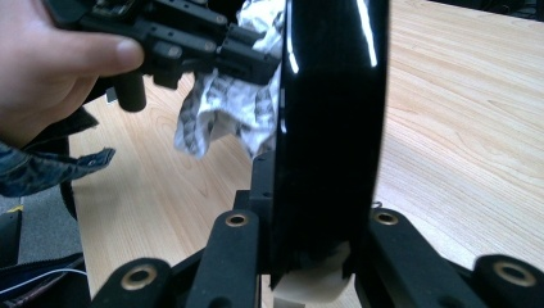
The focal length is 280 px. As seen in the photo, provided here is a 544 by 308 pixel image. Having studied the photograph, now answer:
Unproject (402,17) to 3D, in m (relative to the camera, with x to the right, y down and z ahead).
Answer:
(0.211, -0.221, 0.447)

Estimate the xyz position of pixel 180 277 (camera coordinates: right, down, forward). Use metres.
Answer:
(-0.021, 0.029, 0.064)

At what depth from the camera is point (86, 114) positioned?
25.0 cm

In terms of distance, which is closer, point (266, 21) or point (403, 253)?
point (403, 253)

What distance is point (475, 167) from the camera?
24.3 cm

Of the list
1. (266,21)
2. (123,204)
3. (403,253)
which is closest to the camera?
(403,253)

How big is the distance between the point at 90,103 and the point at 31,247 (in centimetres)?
110.6

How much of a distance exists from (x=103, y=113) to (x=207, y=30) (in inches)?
12.56

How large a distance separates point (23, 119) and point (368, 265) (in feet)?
0.78

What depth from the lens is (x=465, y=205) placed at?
0.22 metres

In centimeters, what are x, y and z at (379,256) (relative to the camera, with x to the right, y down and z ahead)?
(2.4, 2.3, 6.3)

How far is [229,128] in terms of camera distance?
7.61 inches

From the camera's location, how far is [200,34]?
0.20 meters

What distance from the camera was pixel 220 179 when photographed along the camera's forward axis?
0.957 ft

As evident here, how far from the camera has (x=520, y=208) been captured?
21.2cm

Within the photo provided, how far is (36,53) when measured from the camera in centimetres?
15.0

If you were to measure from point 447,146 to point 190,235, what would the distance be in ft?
0.83

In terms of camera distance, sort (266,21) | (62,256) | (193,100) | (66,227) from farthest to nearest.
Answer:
(66,227)
(62,256)
(193,100)
(266,21)

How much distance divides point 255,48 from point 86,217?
25.5 centimetres

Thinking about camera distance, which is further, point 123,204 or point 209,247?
point 123,204

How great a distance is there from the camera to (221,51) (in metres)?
0.17

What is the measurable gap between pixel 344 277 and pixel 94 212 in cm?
31.1

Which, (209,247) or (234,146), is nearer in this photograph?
(209,247)
